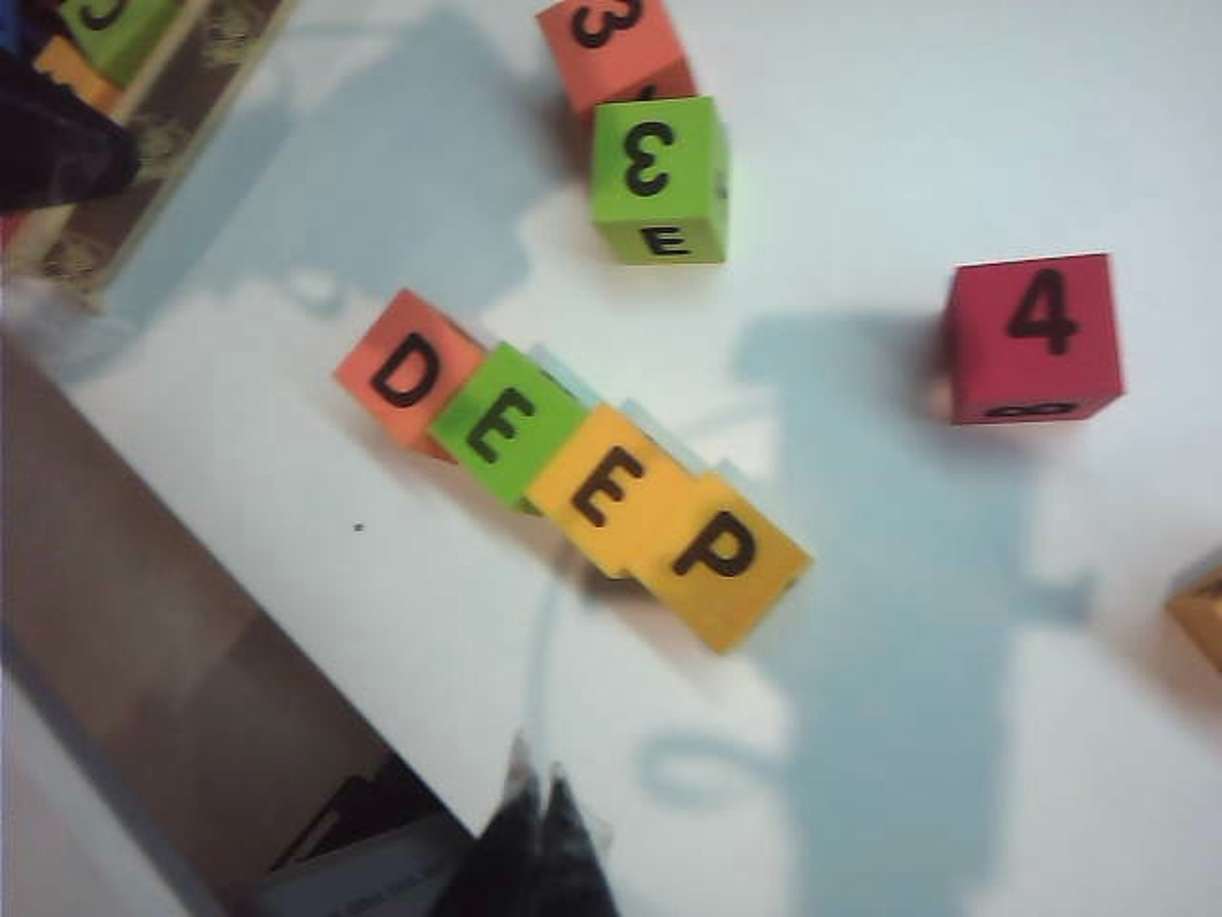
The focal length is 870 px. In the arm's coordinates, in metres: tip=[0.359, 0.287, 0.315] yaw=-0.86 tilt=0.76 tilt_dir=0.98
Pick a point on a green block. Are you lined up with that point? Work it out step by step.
Green block: at (659, 201)
Where the gripper would land if lowered straight down: (772, 664)
Gap right in the image ≈ -0.038 m
Gap up in the image ≈ 0.183 m
Image right, in the arm's axes = (cos(yaw), sin(yaw)) = (cos(-0.86), sin(-0.86)) = (0.652, -0.758)
Image up, in the arm's axes = (-sin(yaw), cos(yaw)) = (0.758, 0.652)
Move = gap right × image right + gap up × image up = -0.038 × (0.652, -0.758) + 0.183 × (0.758, 0.652) = (0.114, 0.148) m
New position = tip + move = (0.359, 0.287) + (0.114, 0.148) = (0.473, 0.435) m
Length of the move = √(0.114² + 0.148²) = 0.187 m
Lined up (within 0.02 m)? 0.187 ≥ 0.02, so no
